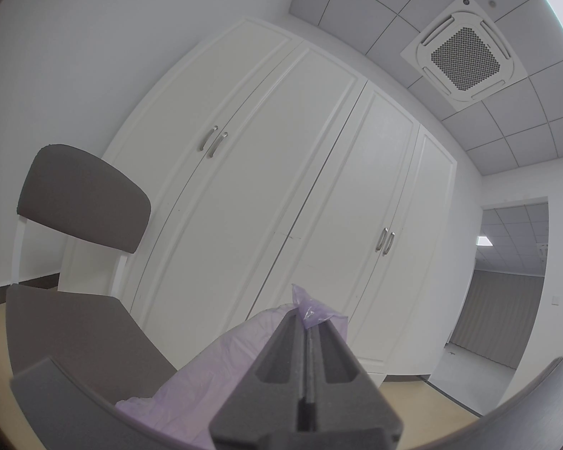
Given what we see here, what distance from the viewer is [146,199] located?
52.0 cm

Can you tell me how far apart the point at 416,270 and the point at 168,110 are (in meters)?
1.30

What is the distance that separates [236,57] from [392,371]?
2.67m

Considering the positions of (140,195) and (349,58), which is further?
(349,58)

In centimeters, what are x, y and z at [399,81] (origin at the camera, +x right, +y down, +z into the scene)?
(127.0, -159.9, 144.8)

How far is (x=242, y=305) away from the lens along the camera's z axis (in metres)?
0.63

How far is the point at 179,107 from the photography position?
597 millimetres

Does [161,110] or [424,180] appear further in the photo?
[424,180]

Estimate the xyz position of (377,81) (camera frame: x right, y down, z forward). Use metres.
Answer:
(0.949, -1.482, 1.421)

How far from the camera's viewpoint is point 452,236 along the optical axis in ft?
4.43

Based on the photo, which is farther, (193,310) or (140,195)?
(193,310)

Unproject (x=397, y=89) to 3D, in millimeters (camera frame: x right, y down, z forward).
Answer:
(1222, -1481, 1467)

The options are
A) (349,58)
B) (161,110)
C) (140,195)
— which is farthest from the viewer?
(349,58)

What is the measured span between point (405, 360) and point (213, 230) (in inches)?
84.87

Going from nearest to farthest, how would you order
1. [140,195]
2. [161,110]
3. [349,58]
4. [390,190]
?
[140,195]
[161,110]
[390,190]
[349,58]

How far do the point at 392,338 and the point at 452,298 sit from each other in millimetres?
1387

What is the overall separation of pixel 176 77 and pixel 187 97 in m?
0.14

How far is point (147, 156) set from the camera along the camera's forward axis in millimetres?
578

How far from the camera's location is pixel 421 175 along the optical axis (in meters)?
0.78

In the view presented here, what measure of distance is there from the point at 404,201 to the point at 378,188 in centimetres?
16.8

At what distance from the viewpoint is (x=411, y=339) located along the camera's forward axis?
1382 millimetres

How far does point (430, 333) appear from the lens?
56.49 inches

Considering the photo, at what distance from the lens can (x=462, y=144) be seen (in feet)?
5.17
